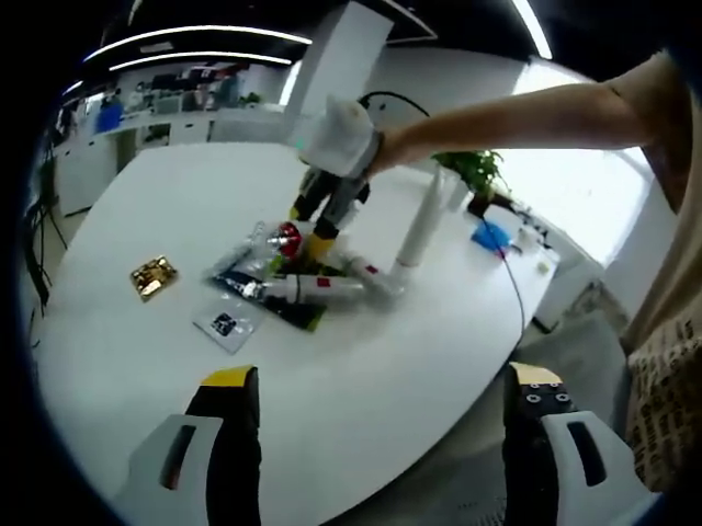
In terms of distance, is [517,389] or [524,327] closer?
[517,389]

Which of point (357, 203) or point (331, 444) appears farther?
point (357, 203)

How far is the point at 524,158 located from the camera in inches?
68.89

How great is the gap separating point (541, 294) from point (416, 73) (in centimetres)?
308.1

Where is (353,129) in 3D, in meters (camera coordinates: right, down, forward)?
(-0.018, -0.120, 0.173)

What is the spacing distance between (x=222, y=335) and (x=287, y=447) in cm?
12.4

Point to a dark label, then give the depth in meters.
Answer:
(228, 326), 0.200 meters

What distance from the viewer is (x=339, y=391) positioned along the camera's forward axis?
0.195m

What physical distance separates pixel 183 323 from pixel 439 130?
337 millimetres

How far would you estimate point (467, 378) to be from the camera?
0.828 feet

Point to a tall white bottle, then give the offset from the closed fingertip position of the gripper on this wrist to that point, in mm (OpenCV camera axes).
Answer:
(422, 226), offset (70, -111, 191)

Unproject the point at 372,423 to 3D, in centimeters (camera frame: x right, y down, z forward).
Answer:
(-0.2, 13.9, 17.8)

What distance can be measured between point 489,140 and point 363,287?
22.8 centimetres

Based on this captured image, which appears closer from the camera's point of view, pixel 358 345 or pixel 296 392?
pixel 296 392

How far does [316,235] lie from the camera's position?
0.899 feet

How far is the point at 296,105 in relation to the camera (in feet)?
6.723

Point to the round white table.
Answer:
(166, 197)

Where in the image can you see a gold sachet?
(155, 277)

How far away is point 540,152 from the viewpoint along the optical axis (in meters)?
1.618

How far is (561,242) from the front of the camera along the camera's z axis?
1534 mm

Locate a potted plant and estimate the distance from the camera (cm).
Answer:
(477,170), 87.7 cm

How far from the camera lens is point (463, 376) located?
25.4 cm
